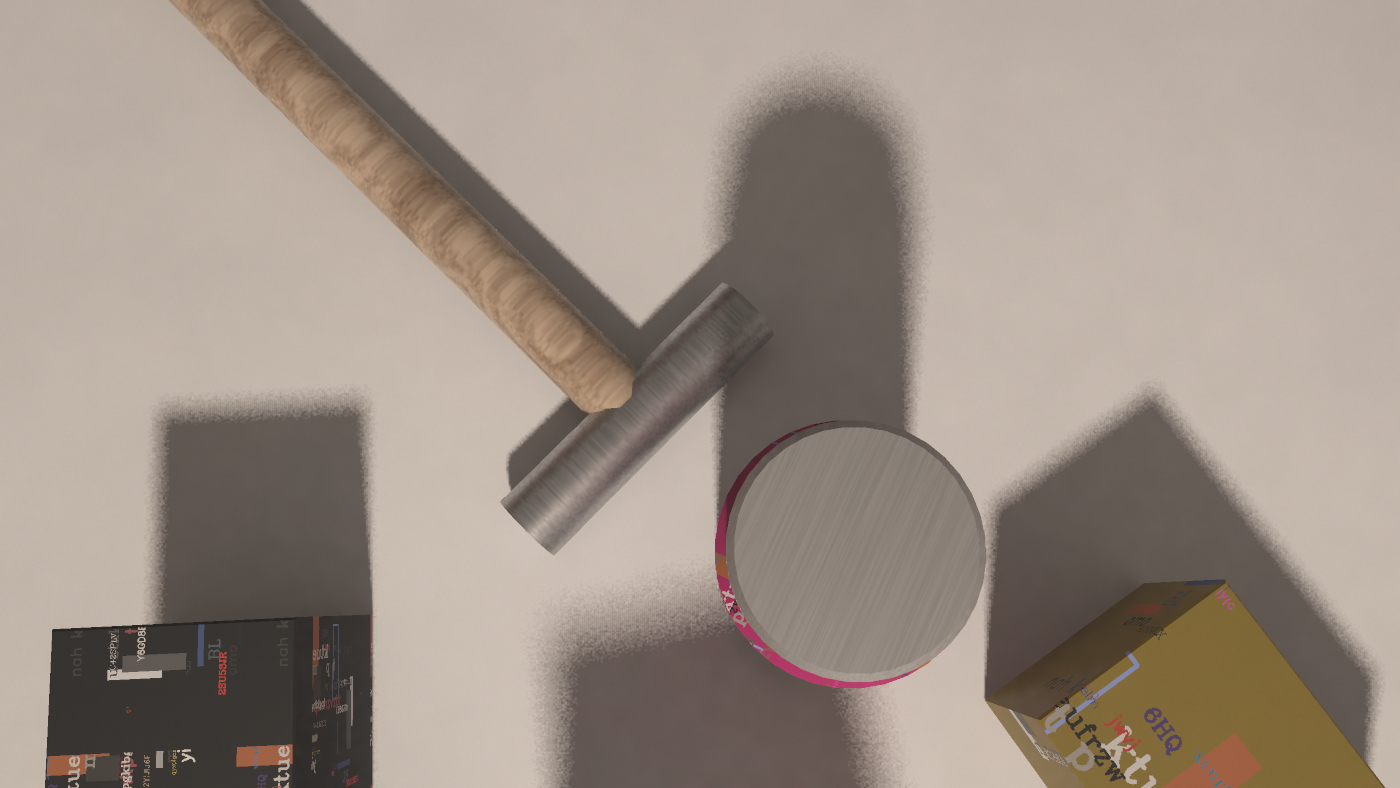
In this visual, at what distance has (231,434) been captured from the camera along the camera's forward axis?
17.07 inches

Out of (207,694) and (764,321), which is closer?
(207,694)

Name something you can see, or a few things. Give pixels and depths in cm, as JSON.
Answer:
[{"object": "hammer", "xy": [500, 283], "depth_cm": 41.6}]

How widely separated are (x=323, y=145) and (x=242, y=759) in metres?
0.217

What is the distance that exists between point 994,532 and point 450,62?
272 millimetres

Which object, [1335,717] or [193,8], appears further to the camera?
[193,8]

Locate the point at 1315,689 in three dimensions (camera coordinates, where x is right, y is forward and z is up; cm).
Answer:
(21.5, 41.2, -10.3)

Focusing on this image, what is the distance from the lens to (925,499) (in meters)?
0.285

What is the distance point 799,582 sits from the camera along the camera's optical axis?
0.925 ft

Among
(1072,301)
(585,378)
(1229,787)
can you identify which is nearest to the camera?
(1229,787)

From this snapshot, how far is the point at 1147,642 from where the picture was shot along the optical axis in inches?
13.69

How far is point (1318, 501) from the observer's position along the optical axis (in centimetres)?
42.3

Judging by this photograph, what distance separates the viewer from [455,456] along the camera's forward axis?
431 mm

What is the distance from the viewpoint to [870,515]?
0.284 m

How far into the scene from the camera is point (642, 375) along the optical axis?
41.0 centimetres

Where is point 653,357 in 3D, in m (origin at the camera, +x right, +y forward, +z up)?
(-0.016, 0.414, 0.013)

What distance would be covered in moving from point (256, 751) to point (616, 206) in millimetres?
225
